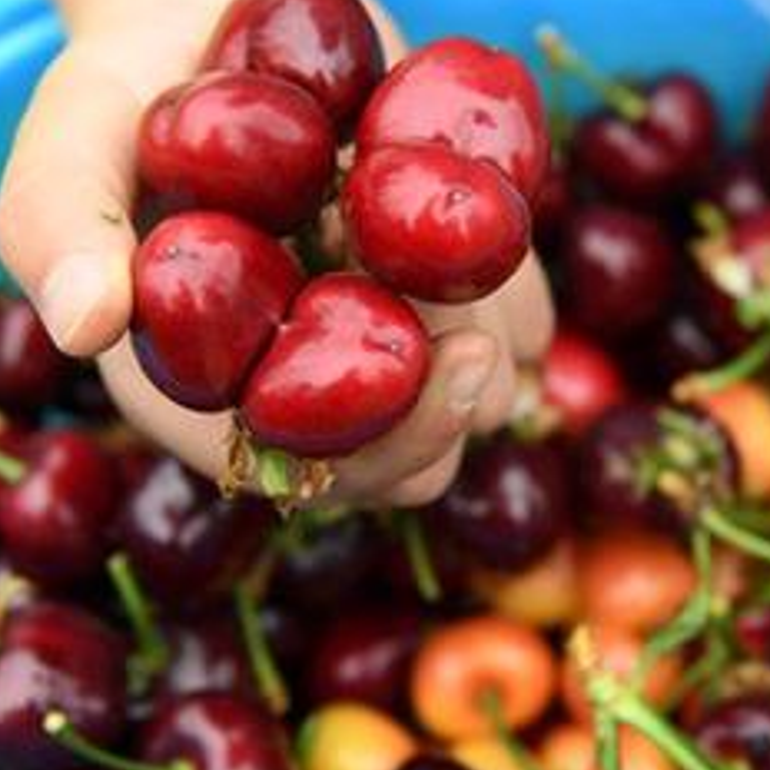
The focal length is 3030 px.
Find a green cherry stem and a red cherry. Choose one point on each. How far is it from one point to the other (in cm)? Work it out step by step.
Green cherry stem: at (114, 761), depth ≈ 44.1 cm
Red cherry: at (207, 307), depth ≈ 35.1 cm
Gap across the image ≈ 6.9 cm
Depth gap = 44.1 − 35.1 = 9.0 cm
Total distance = √(gap across the image² + depth gap²) = √(6.9² + 9.0²) = 11.3 cm
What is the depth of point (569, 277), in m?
0.517
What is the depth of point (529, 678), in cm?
48.8
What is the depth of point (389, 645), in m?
0.492
